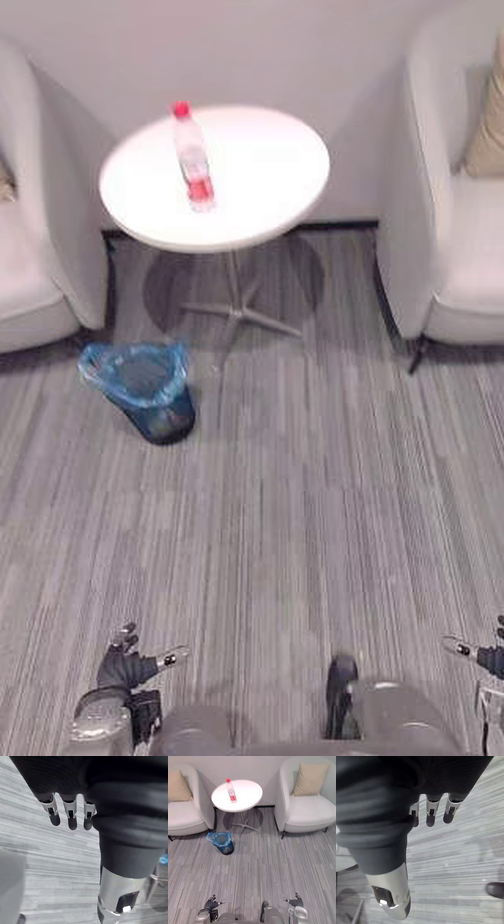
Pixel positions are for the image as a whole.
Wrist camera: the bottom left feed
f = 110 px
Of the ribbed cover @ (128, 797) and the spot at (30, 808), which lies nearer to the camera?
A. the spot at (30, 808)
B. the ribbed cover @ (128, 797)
B

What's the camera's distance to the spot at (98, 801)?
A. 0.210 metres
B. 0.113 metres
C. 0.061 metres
C

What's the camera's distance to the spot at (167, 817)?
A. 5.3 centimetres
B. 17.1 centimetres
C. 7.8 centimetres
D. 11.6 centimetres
A

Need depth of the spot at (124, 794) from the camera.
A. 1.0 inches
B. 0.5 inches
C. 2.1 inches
C

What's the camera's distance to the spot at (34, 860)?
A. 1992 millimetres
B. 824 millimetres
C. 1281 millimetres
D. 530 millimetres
D

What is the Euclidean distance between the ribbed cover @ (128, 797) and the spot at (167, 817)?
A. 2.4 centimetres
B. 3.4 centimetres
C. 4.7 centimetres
A

